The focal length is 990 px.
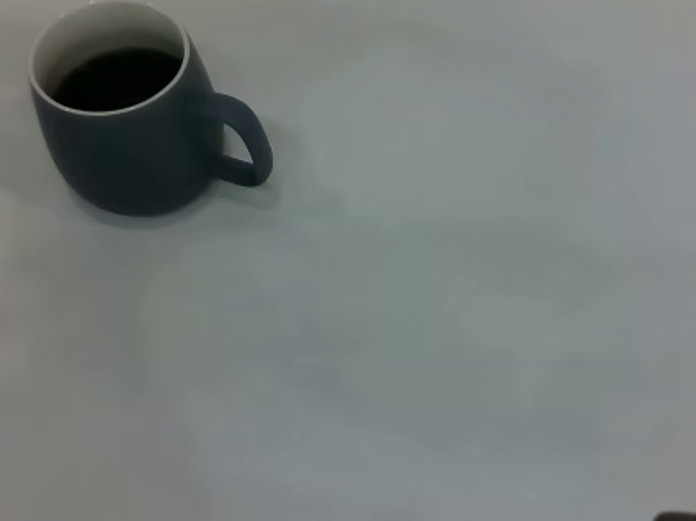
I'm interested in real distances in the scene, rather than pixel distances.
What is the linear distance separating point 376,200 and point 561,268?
0.113m

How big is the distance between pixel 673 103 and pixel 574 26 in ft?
0.280

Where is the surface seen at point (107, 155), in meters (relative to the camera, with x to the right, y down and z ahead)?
(-0.127, -0.055, 0.534)

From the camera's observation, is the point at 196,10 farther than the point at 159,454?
Yes

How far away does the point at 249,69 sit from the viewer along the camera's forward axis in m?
0.635

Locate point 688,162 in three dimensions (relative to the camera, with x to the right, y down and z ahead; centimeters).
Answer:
(20.3, -5.8, 59.3)

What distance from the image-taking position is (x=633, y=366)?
20.45 inches

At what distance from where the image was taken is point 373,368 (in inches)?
20.49

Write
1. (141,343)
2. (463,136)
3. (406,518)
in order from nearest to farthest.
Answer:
(406,518)
(141,343)
(463,136)

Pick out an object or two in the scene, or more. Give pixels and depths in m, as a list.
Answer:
- cup (138,139): 0.532 m

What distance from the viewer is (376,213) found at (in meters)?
0.575

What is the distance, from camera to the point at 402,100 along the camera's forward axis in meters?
0.622

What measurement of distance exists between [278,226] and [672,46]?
0.932 ft

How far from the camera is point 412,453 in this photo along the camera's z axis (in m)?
0.494

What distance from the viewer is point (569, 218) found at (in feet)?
1.876

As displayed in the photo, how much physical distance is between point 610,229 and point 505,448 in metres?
0.151

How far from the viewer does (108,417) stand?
1.665ft

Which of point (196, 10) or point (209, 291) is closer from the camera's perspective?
point (209, 291)
